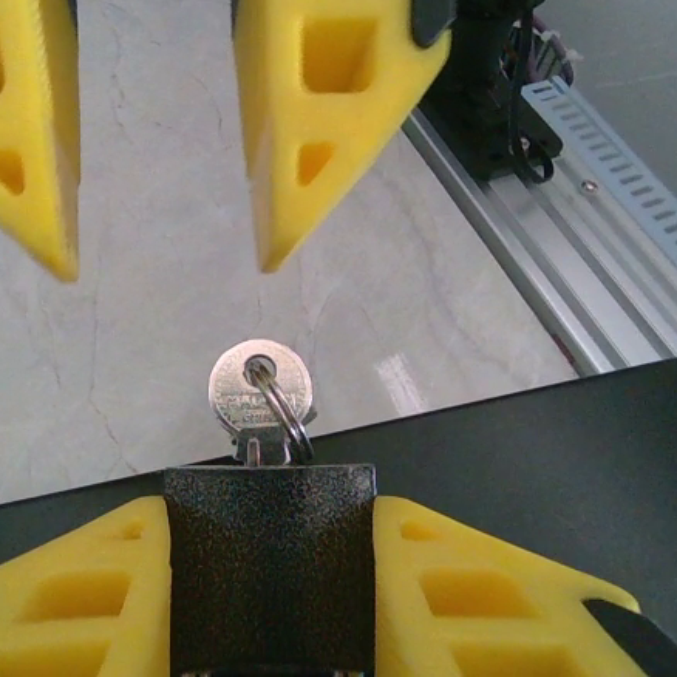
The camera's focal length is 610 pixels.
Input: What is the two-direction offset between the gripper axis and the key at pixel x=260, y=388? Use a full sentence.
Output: Lining the jaws up with the key at pixel x=260, y=388 requires a translation of 0.1 inches left and 0.7 inches up.
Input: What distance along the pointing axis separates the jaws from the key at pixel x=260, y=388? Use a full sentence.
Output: Along the gripper's pointing direction, the key at pixel x=260, y=388 lies ahead of the fingertips by 0.5 inches.
